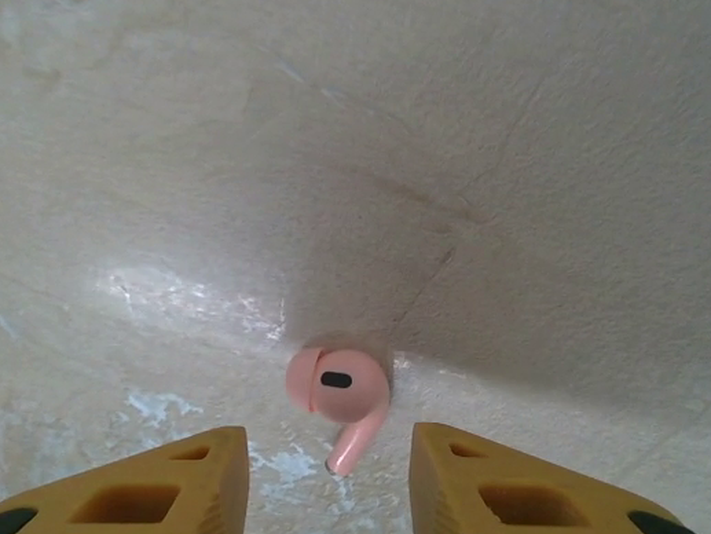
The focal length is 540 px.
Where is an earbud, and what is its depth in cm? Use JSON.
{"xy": [340, 384], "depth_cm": 11.0}
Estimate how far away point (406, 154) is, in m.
0.105
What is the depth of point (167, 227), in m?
0.120
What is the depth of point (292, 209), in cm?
11.3
